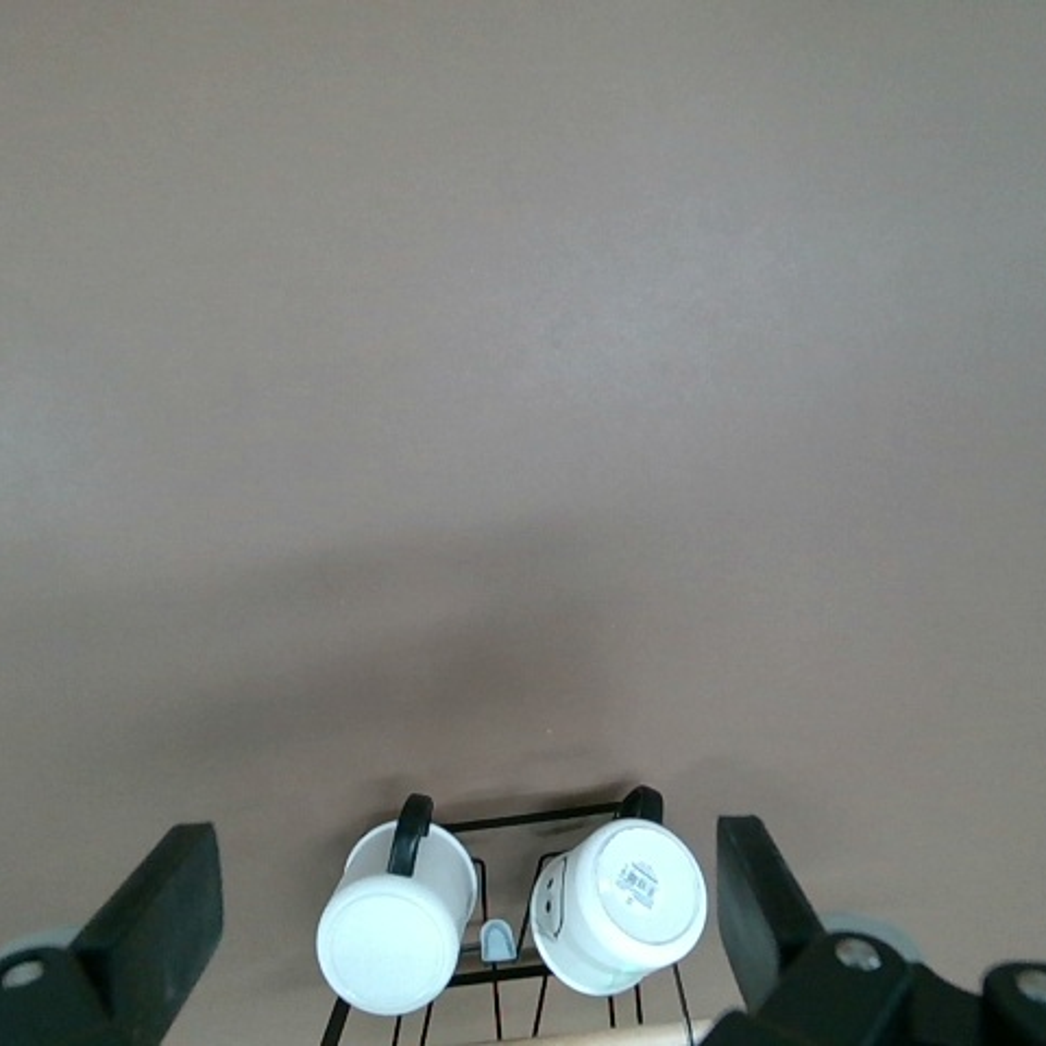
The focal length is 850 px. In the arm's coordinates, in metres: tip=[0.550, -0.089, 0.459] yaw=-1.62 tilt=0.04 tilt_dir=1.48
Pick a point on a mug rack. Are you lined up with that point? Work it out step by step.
Mug rack: at (643, 805)
Going straight down, the gripper lands at: (529, 535)
Error right in the image ≈ 0.078 m
Error up in the image ≈ -0.177 m
Image right, in the arm's axes = (cos(yaw), sin(yaw)) = (cos(-1.62), sin(-1.62)) = (-0.049, -0.999)
Image up, in the arm's axes = (-sin(yaw), cos(yaw)) = (0.999, -0.049)
Move = error right × image right + error up × image up = 0.078 × (-0.049, -0.999) + (-0.177) × (0.999, -0.049) = (-0.181, -0.069) m
Target = tip + move = (0.550, -0.089) + (-0.181, -0.069) = (0.369, -0.158) m
Length of the move = √((-0.181)² + (-0.069)²) = 0.194 m
Lined up (within 0.02 m)? 0.194 ≥ 0.02, so no
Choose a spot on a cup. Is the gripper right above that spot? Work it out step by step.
Cup: at (393, 925)
Going straight down, the gripper lands at: (529, 535)
Error right in the image ≈ -0.080 m
Error up in the image ≈ -0.215 m
Image right, in the arm's axes = (cos(yaw), sin(yaw)) = (cos(-1.62), sin(-1.62)) = (-0.049, -0.999)
Image up, in the arm's axes = (-sin(yaw), cos(yaw)) = (0.999, -0.049)
Move = error right × image right + error up × image up = -0.080 × (-0.049, -0.999) + (-0.215) × (0.999, -0.049) = (-0.211, 0.090) m
Target = tip + move = (0.550, -0.089) + (-0.211, 0.090) = (0.339, 0.001) m
Length of the move = √((-0.211)² + 0.090²) = 0.229 m
Lined up (within 0.02 m)? 0.229 ≥ 0.02, so no
